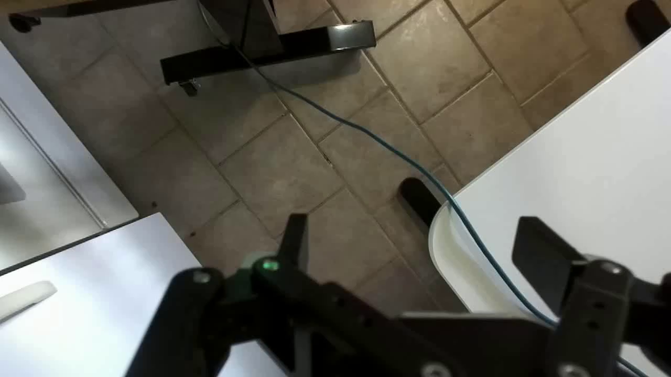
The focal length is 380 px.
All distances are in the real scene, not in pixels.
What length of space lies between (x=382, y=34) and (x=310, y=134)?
0.380m

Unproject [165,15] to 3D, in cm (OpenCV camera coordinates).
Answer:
(-52.6, -52.8, 116.8)

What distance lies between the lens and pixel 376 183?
1.248m

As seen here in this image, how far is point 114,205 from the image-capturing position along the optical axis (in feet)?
3.611

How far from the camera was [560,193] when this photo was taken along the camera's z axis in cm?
55.2

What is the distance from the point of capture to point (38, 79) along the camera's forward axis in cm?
118.0

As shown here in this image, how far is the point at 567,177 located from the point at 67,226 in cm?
101.6

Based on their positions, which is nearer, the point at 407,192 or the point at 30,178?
the point at 30,178

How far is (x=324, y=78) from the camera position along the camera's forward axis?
120.2 cm

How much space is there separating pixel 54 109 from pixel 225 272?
2.326ft

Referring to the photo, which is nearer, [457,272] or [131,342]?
[457,272]

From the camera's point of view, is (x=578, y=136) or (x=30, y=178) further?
(x=30, y=178)

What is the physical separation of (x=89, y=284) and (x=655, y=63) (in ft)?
3.287

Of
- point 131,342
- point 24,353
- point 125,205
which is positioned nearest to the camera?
point 24,353

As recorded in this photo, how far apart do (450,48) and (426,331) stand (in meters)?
1.250

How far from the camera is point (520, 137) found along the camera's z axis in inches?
48.99

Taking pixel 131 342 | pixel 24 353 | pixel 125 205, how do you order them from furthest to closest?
1. pixel 125 205
2. pixel 131 342
3. pixel 24 353

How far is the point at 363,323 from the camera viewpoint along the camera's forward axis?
0.283ft

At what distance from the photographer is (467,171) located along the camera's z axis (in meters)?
1.252

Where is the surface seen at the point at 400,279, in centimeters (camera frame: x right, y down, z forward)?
(20.5, 30.1, 128.4)

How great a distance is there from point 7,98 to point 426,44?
3.830 feet

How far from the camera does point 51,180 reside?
0.940 meters

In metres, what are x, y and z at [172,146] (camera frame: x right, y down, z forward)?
(-0.522, -0.137, 1.211)
